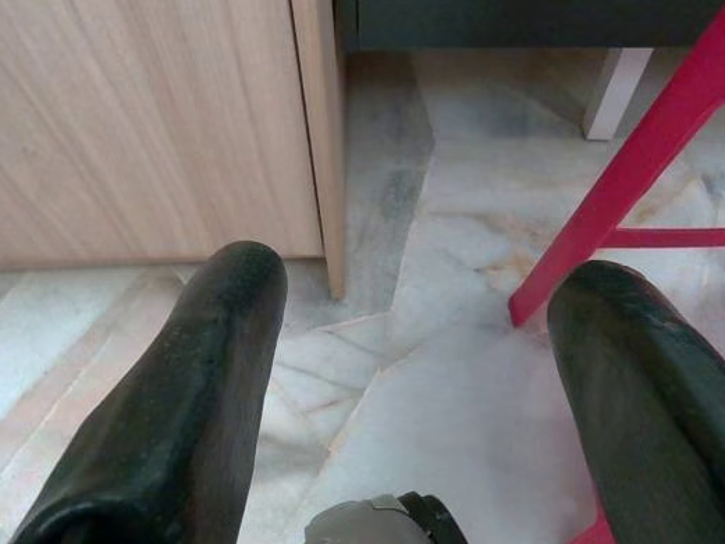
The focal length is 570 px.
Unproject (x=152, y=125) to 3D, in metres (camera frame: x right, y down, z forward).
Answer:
(-0.157, -0.109, 0.424)

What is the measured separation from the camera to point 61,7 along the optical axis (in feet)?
1.12

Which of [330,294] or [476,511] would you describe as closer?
[476,511]

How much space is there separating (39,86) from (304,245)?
259 mm

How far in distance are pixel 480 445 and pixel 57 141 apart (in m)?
0.46

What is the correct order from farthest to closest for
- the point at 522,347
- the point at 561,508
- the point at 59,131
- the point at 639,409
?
the point at 522,347
the point at 561,508
the point at 59,131
the point at 639,409

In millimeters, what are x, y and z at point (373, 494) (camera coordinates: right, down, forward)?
(11, 212, 541)

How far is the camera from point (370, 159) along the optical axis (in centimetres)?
79.2

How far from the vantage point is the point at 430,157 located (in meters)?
0.80

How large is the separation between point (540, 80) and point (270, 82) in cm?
63.2

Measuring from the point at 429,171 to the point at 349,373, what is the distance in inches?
12.54

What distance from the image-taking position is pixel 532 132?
2.699ft

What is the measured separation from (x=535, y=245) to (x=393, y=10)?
33.7 cm

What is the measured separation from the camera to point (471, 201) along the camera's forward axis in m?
0.75

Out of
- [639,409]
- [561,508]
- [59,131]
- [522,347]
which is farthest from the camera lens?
[522,347]

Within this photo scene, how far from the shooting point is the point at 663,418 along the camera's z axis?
6.6 centimetres

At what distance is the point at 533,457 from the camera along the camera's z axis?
0.55 metres

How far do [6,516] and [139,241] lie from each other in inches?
11.35

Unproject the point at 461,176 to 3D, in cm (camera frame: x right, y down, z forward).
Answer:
(13.6, -13.2, 77.3)

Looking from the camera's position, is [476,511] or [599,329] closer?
[599,329]

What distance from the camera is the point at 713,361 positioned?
6.7 cm

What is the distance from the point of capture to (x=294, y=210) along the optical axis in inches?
20.16

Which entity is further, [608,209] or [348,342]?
[348,342]
